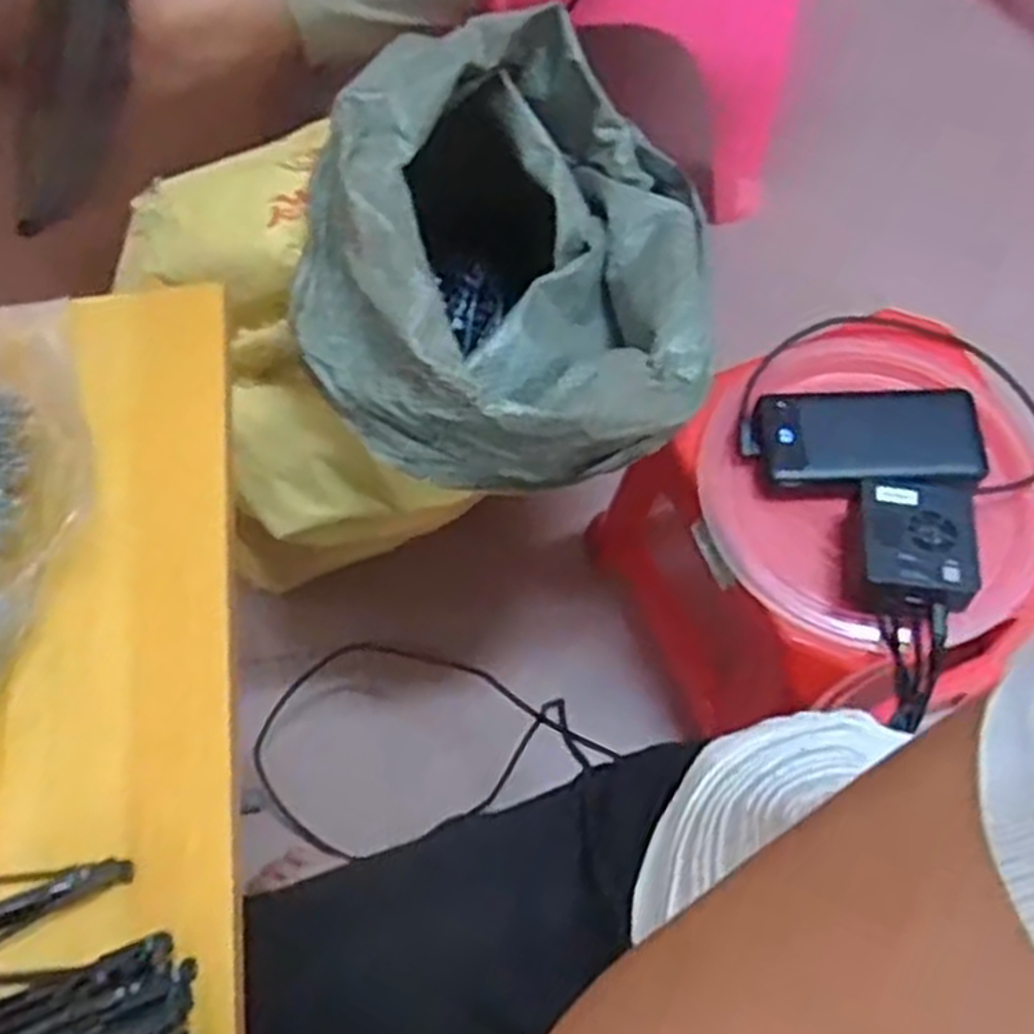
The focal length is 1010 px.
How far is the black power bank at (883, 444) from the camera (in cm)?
72.8
